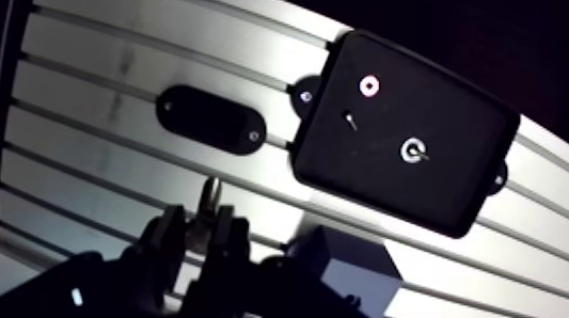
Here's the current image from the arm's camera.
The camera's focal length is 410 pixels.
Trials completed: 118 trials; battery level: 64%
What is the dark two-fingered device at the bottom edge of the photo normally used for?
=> It is used to grasp and hold objects.
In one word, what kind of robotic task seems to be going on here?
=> Manipulation
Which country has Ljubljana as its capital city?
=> Slovenia
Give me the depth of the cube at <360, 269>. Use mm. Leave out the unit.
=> 339
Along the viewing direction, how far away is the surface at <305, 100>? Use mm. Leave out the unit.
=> 360
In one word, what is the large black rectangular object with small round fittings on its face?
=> Box
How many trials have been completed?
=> 118 trials
